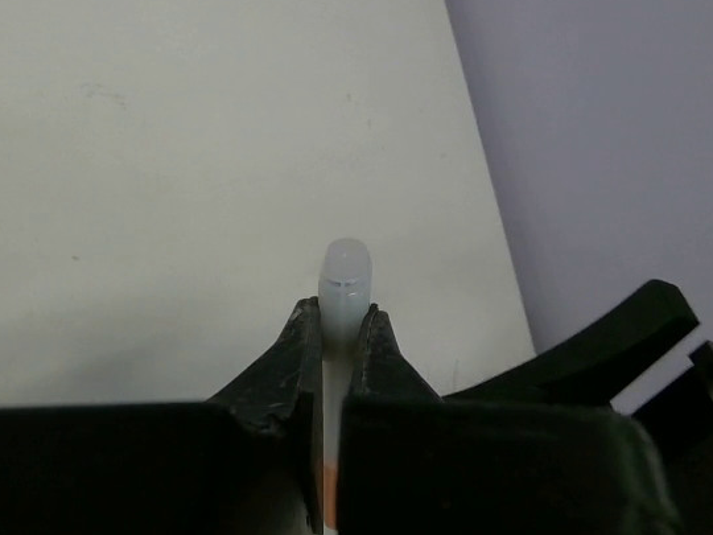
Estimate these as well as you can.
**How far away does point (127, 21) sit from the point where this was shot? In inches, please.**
That's 14.5 in.

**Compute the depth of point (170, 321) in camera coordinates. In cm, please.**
Close to 35.2 cm.

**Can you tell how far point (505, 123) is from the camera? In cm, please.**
Its depth is about 77.7 cm.

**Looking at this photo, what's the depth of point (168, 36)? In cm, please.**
I'd say 39.1 cm.

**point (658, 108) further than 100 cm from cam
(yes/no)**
No.

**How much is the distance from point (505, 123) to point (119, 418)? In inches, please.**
My estimate is 32.0 in.

